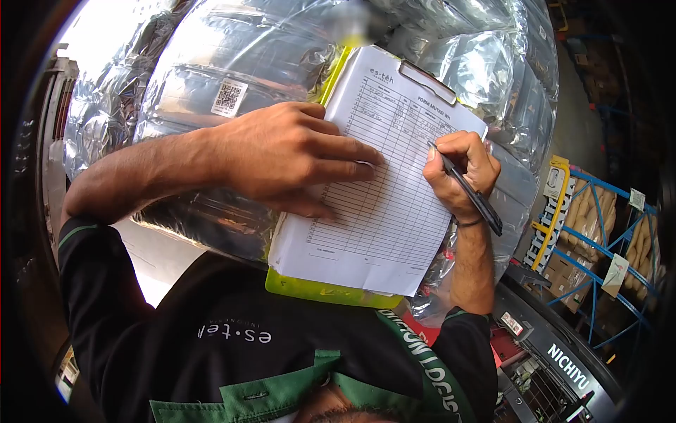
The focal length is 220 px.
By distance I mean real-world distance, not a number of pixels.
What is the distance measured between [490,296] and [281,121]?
0.398m

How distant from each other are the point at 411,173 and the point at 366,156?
3.10 inches

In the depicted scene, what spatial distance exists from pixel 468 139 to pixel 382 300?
26.8 cm

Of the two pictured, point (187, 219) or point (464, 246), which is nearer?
point (187, 219)

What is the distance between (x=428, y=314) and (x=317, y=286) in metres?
0.257

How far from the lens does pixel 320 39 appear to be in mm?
181

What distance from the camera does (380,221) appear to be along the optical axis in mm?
264

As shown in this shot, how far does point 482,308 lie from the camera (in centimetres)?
29.8

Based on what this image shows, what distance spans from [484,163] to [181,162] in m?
0.289

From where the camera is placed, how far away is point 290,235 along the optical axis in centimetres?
24.4

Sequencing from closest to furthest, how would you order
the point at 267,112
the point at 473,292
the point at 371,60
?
1. the point at 267,112
2. the point at 371,60
3. the point at 473,292

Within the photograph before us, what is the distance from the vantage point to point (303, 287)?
0.291m

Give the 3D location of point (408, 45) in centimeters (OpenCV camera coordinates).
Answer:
(17.6, -46.8, 44.8)

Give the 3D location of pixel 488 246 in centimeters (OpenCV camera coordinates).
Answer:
(22.0, 4.9, 27.7)

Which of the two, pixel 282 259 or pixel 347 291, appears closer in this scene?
pixel 282 259

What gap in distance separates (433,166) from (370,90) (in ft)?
0.358

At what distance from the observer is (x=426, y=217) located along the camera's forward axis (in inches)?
10.97

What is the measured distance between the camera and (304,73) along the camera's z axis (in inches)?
7.34

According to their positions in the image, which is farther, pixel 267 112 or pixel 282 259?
pixel 282 259

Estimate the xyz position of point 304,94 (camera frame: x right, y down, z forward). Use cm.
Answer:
(-4.3, -12.6, 20.1)

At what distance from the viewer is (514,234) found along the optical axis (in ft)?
1.249

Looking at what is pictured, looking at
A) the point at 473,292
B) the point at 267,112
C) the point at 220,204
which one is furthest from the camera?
the point at 473,292

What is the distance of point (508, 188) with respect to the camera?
1.108ft
